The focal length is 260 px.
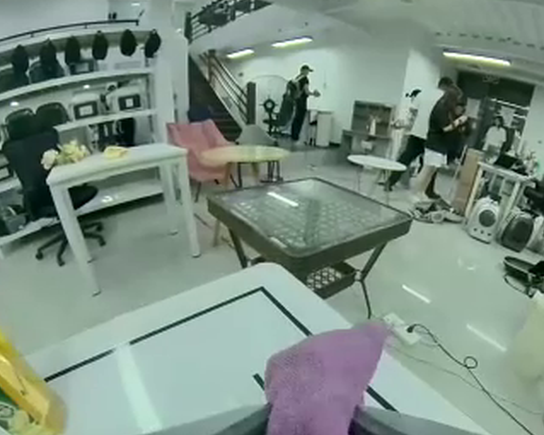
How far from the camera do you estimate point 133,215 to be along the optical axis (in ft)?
9.016

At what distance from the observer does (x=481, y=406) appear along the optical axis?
2.384 ft

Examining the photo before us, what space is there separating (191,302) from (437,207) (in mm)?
3339

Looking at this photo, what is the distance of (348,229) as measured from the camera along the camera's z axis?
82.9 cm

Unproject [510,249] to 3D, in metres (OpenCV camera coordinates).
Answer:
(2.650, 0.226, 2.165)

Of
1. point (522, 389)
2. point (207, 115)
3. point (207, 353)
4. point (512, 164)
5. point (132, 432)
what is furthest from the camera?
point (207, 115)

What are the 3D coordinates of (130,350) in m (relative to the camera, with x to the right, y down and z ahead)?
(-0.156, 0.133, 0.238)

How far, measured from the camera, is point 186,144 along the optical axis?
3.226m

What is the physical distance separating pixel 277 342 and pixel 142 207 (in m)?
3.109

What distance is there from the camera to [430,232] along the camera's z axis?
2393mm

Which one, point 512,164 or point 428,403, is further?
point 512,164

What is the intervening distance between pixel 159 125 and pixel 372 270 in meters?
2.867

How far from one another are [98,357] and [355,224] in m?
0.812

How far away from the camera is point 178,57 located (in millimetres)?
4550

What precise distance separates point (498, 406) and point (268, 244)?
1.306 meters

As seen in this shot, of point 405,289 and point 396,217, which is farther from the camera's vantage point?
point 405,289

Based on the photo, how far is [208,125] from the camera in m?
3.457

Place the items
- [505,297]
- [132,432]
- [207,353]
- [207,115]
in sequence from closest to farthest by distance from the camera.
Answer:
[132,432], [207,353], [505,297], [207,115]

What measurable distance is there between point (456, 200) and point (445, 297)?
2114mm

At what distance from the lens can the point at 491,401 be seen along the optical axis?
73.6 cm

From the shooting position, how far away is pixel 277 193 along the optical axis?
1164mm

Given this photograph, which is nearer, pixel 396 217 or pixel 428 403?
pixel 428 403

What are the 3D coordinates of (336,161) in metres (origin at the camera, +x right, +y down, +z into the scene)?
(1.329, -1.213, 5.383)
